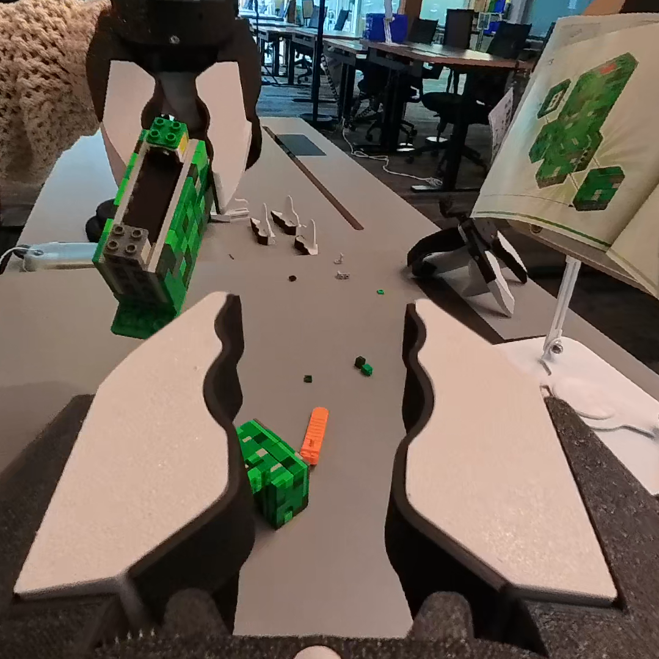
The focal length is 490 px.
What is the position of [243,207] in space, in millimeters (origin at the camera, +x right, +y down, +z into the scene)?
(-163, -231, 936)

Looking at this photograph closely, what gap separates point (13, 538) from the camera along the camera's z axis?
65mm

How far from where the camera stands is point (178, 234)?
24.5cm

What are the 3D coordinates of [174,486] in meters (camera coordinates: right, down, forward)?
(-0.023, 0.024, 0.073)

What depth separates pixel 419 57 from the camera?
3020 millimetres

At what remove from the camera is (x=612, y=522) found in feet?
0.228

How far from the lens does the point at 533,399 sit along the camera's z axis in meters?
0.092

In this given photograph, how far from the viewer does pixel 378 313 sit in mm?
640

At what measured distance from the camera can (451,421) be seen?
8.6cm

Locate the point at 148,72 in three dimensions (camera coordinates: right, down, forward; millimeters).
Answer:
(-107, -152, 293)

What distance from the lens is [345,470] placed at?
0.418 metres

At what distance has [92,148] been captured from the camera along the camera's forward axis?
1.263m
